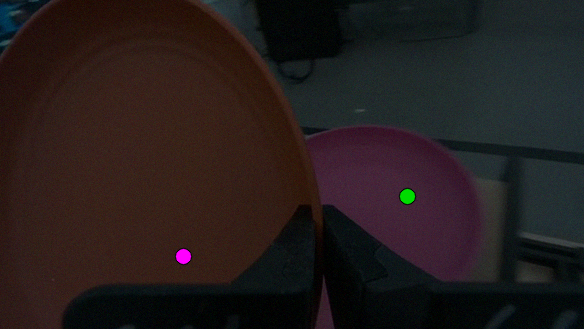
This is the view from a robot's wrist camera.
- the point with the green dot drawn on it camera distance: 26.1 cm
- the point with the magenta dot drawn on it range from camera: 14.4 cm
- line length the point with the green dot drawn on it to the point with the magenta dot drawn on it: 18.8 cm
